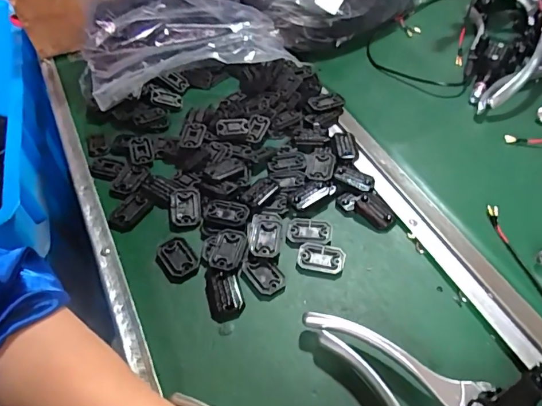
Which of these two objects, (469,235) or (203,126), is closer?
(469,235)

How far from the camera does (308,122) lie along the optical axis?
0.504 m

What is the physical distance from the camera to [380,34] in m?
0.652

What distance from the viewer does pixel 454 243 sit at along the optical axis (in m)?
0.394

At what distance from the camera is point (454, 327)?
343 millimetres

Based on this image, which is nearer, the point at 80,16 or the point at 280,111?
the point at 280,111

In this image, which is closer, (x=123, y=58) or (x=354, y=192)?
(x=354, y=192)

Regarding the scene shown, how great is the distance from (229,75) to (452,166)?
0.307 meters

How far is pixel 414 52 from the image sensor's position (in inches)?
24.43

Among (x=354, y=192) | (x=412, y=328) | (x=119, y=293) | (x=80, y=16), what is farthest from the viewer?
(x=80, y=16)

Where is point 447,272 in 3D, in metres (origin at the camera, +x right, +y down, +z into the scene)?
(0.156, 0.061, 0.376)

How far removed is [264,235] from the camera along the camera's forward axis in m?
0.400

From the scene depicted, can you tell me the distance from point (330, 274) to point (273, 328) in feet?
0.228

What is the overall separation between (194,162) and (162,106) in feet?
0.381

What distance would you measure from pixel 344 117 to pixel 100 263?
306 mm

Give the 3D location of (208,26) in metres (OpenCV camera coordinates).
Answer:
(-0.075, -0.217, 0.570)

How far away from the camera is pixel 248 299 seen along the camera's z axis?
1.213ft

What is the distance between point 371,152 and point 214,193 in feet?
0.568

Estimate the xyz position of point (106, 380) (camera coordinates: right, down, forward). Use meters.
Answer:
(-0.096, 0.104, 0.262)

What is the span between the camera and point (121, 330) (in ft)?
1.182

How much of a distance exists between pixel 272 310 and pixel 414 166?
0.223m

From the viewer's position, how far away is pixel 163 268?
0.393 metres

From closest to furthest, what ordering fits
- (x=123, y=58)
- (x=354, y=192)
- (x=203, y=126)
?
1. (x=354, y=192)
2. (x=203, y=126)
3. (x=123, y=58)
